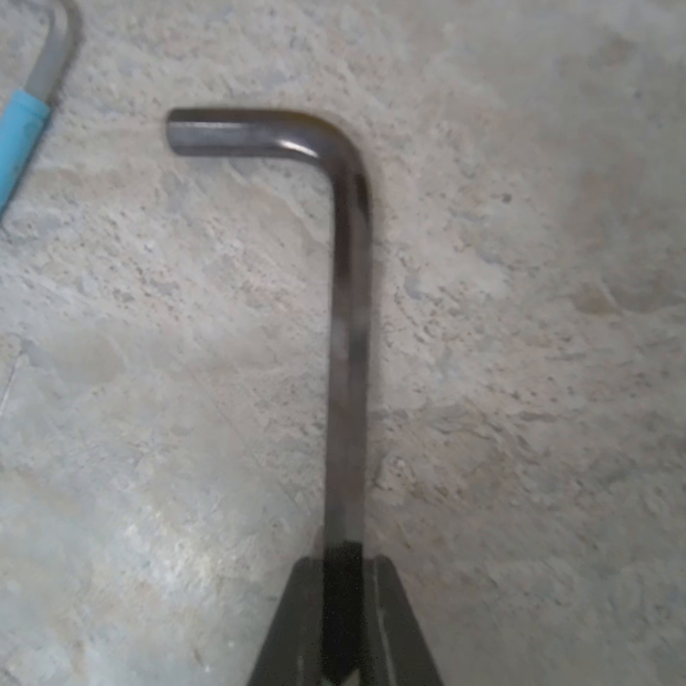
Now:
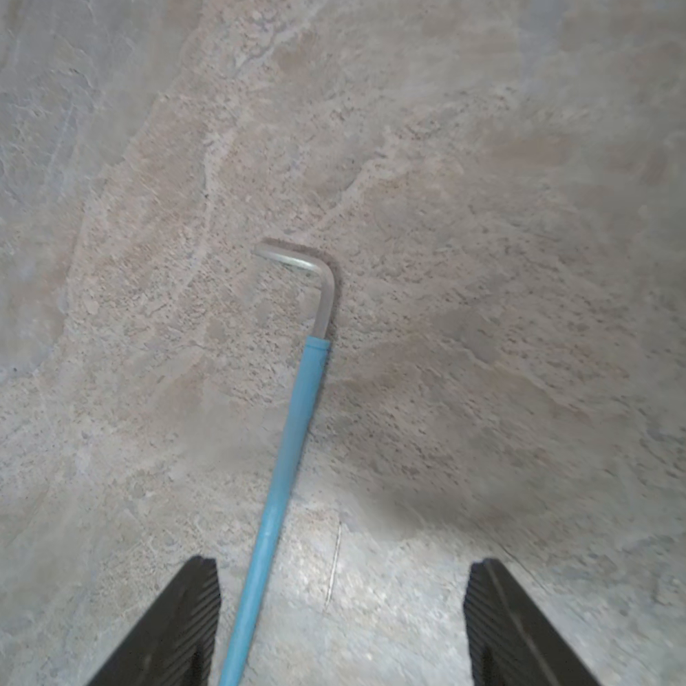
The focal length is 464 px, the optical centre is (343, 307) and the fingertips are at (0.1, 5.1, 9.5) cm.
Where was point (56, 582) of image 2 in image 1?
out of view
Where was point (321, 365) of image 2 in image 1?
[28, 136]
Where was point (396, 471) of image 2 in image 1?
[106, 294]
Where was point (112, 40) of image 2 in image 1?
out of view
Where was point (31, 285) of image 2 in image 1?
out of view
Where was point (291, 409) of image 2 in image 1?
out of view
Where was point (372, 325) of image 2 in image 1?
[112, 103]
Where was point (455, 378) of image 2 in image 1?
[201, 188]
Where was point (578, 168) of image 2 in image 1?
out of view
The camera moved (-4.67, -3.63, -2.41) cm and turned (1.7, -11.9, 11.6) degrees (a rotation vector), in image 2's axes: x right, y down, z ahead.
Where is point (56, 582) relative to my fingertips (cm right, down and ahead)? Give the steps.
Match in image 1: out of view, so can't triangulate
Depth by eye ≈ 17.3 cm
Right of the camera ≈ -10.7 cm
Down from the camera ≈ 9.5 cm
Offset = (right, down, depth) - fingertips = (-10.7, 9.5, 17.3) - (0.1, 5.1, 9.5) = (-10.8, 4.4, 7.8) cm
Between the fingers? no
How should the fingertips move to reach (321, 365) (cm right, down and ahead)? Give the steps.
Match in image 1: (28, 136)
Lens distortion: small
Without the rotation = (28, 136) rotated by (-1.7, 11.9, -11.6) degrees = (132, 219)
Disparity in x = 132 - 321 = -189 px
Pixels from centre = 132 - 343 = -211 px
Depth = (focal length * move right - pixels from centre * move ahead) / disparity = (464 * (-4.67) - (-211) * (-2.41)) / (-189) = (-2166.88 - 508.51) / (-189) = -2675.39 / (-189) = 14.2 cm
Right of the camera ≈ -0.7 cm
Down from the camera ≈ 1.6 cm
Offset = (right, down, depth) - fingertips = (-0.7, 1.6, 14.2) - (0.1, 5.1, 9.5) = (-0.8, -3.5, 4.7) cm
Between the fingers? no
